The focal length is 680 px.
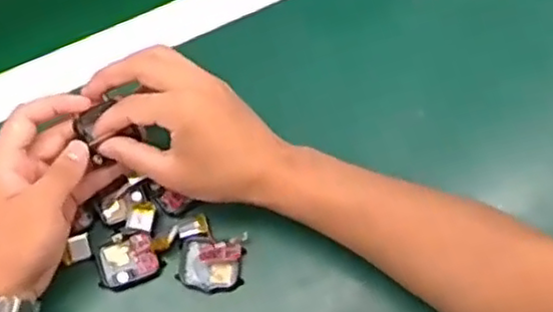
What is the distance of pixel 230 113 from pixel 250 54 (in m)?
0.173

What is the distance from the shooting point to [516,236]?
1.396ft

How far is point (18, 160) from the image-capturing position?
441 millimetres

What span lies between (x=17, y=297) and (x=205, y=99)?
17.2 centimetres

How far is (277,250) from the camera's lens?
0.501m

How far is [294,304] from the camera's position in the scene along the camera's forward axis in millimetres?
490

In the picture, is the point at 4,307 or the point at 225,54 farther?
the point at 225,54

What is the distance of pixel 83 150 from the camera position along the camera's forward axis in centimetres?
46.0

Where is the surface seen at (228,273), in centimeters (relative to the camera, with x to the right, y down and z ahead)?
(-3.4, 8.5, 49.2)

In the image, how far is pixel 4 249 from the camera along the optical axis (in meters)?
0.422

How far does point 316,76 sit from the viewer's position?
611 mm

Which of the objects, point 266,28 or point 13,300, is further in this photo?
point 266,28

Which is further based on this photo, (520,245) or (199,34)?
(199,34)

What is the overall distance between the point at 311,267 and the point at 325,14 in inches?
9.03

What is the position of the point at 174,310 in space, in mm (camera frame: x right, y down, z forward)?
(-73, 110, 485)

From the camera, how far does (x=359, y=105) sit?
0.609 m

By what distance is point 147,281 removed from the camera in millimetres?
490

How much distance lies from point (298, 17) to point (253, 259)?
0.738 ft

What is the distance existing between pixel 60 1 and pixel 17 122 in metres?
0.420

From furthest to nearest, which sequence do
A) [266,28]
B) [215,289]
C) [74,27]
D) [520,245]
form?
[74,27], [266,28], [215,289], [520,245]

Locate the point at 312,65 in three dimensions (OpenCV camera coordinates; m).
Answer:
(0.032, -0.081, 0.609)

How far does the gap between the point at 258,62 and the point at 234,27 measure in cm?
3.7

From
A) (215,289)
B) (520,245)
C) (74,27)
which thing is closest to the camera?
(520,245)
